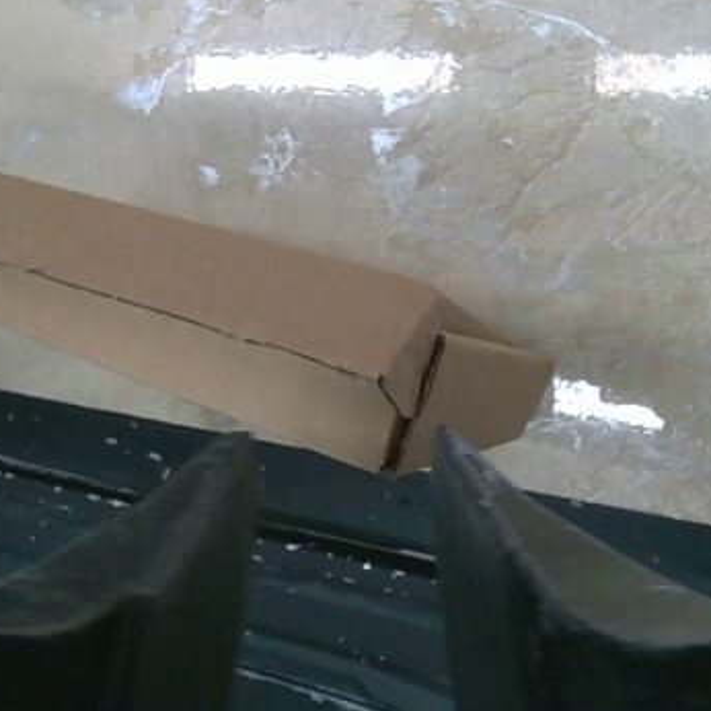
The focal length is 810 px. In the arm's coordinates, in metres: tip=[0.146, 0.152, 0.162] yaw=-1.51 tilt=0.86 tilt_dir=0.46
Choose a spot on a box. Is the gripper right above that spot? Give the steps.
Box: pixel (146, 309)
Where the gripper would land: (388, 424)
Offset right in the image ≈ -0.055 m
Offset up in the image ≈ 0.023 m
Image right, in the arm's axes = (cos(yaw), sin(yaw)) = (cos(-1.51), sin(-1.51)) = (0.061, -0.998)
Image up, in the arm's axes = (-sin(yaw), cos(yaw)) = (0.998, 0.061)
Move = offset right × image right + offset up × image up = -0.055 × (0.061, -0.998) + 0.023 × (0.998, 0.061) = (0.020, 0.056) m
Target = tip + move = (0.146, 0.152) + (0.020, 0.056) = (0.166, 0.208) m
Length of the move = √(0.020² + 0.056²) = 0.059 m
Lined up (within 0.02 m)? 0.059 ≥ 0.02, so no
